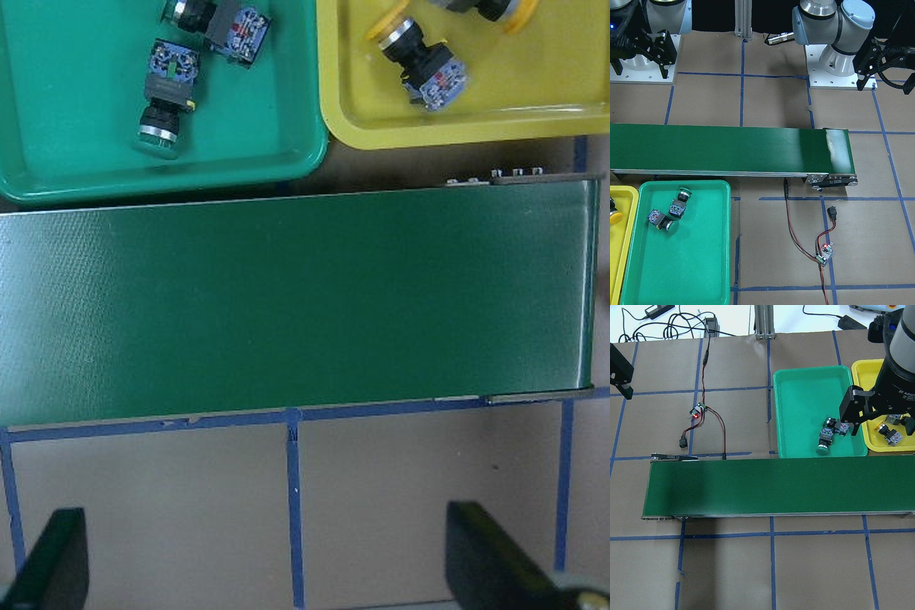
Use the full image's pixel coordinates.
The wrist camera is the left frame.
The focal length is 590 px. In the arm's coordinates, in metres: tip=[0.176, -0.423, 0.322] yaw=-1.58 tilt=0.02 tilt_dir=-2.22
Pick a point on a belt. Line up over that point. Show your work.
Belt: at (191, 318)
Spot straight below the gripper: (230, 343)
Offset right in the picture ~ -0.027 m
Offset up in the picture ~ 0.018 m
Picture right, in the arm's axes = (cos(yaw), sin(yaw)) = (cos(-1.58), sin(-1.58)) = (-0.009, -1.000)
Picture up, in the arm's axes = (-sin(yaw), cos(yaw)) = (1.000, -0.009)
Move = offset right * picture right + offset up * picture up = -0.027 * (-0.009, -1.000) + 0.018 * (1.000, -0.009) = (0.018, 0.027) m
New position = tip + move = (0.176, -0.423) + (0.018, 0.027) = (0.194, -0.396) m
Length of the move = sqrt(0.018**2 + 0.027**2) = 0.032 m
Lined up before moving (within 0.02 m)? 0.032 >= 0.02, so no
